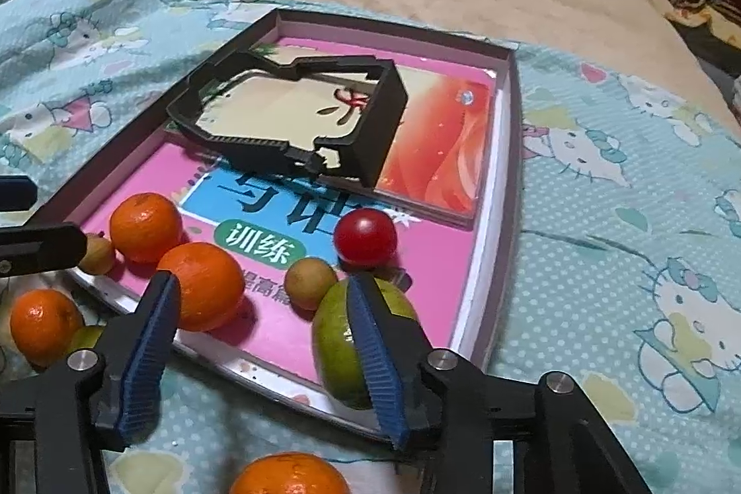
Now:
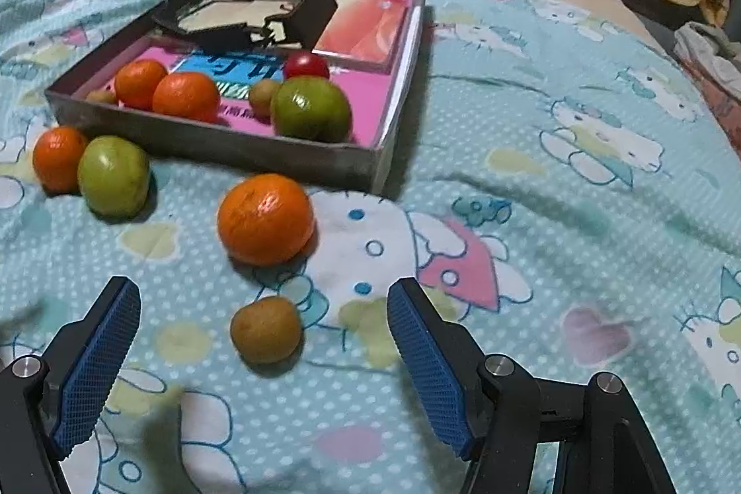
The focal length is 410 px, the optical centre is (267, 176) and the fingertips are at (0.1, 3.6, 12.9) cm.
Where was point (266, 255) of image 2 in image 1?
out of view
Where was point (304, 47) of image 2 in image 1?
[364, 184]
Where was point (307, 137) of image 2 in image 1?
[356, 401]
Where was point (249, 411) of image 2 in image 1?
out of view
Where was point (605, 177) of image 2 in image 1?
[692, 403]
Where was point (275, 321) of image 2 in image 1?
out of view
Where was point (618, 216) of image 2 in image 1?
[690, 452]
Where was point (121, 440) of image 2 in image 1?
out of view
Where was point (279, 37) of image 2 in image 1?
[332, 165]
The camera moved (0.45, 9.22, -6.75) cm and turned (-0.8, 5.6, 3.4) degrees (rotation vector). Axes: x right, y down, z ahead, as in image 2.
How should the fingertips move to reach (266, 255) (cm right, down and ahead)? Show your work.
Match in image 1: out of view, so can't triangulate
Depth ≈ 16.2 cm
Right of the camera = (x - centre x) * depth / focal length = (266 - 267) * 16.2 / 410 = 0.0 cm
Down from the camera = (y - centre y) * depth / focal length = (255 - 176) * 16.2 / 410 = 3.1 cm
Offset = (right, down, depth) - fingertips = (0.0, 3.1, 16.2) - (0.1, 3.6, 12.9) = (-0.1, -0.5, 3.3) cm
Would the fingertips close on that exact spot? no
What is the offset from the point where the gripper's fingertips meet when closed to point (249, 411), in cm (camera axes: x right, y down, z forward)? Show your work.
Match in image 1: out of view, so can't triangulate
Depth ≈ 13.1 cm
Right of the camera ≈ -0.7 cm
Down from the camera ≈ 8.6 cm
Offset = (right, down, depth) - fingertips = (-0.7, 8.6, 13.1) - (0.1, 3.6, 12.9) = (-0.8, 5.0, 0.2) cm
Would the fingertips close on that exact spot? no
